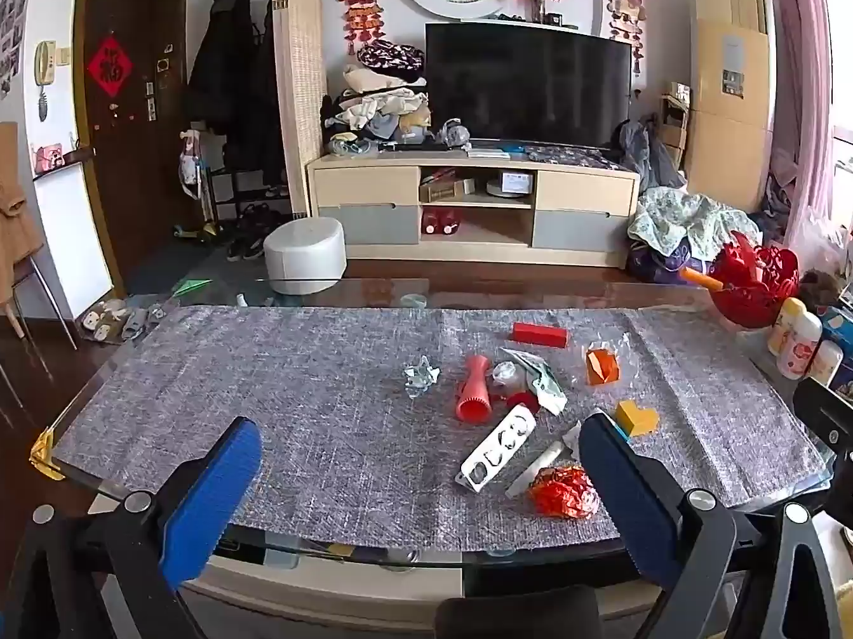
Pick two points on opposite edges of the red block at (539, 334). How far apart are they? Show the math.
Real size ≈ 8.0 cm
Endpoints: (511, 331), (567, 338)
Size in pixels = √((567 - 511)² + (338 - 331)²) = 56 px
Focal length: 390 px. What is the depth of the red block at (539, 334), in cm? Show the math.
Distance = focal length · real size / size in pixels = 390 · 8.0 / 56 = 55.7 cm
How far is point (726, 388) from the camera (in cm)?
42.2
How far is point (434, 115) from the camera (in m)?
1.78
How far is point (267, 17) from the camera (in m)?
1.51
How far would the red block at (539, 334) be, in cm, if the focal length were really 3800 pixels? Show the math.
Distance = focal length · real size / size in pixels = 3800 · 8.0 / 56 = 542.9 cm
